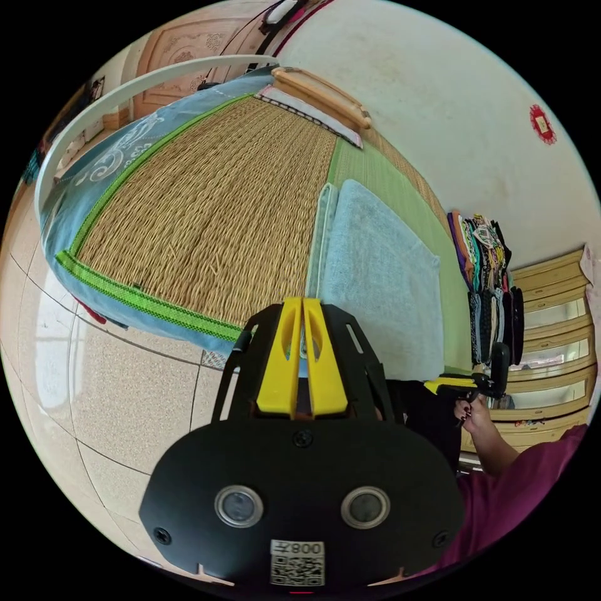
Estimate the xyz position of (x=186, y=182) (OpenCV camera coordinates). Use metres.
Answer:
(-0.171, -0.182, 0.186)

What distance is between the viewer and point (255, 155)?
25.6cm

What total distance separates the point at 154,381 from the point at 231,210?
84.3 centimetres

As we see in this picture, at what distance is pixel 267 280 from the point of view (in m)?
0.231

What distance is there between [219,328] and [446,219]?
1.605 meters

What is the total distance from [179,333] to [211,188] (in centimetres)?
20.8

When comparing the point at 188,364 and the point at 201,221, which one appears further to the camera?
the point at 188,364

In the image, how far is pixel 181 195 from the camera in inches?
7.12

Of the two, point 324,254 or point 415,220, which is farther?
point 415,220

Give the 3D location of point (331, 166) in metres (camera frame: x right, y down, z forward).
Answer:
(0.072, -0.354, 0.360)

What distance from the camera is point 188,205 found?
0.185 meters

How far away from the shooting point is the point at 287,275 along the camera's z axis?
24.8 cm

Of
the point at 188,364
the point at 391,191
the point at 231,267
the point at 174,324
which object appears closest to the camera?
the point at 174,324

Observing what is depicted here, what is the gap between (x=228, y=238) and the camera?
211 millimetres

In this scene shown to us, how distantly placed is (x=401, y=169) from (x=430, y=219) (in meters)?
0.297

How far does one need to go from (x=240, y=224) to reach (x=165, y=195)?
0.397 feet

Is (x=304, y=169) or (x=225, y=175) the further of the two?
(x=304, y=169)

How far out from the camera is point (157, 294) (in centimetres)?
15.5

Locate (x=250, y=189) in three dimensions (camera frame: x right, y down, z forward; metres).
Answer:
(-0.084, -0.188, 0.240)

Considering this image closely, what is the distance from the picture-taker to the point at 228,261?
0.207 meters

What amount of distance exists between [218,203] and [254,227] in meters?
0.064

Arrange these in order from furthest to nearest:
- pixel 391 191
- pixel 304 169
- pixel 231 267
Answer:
pixel 391 191 > pixel 304 169 > pixel 231 267

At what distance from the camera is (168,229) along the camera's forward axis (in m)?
0.169
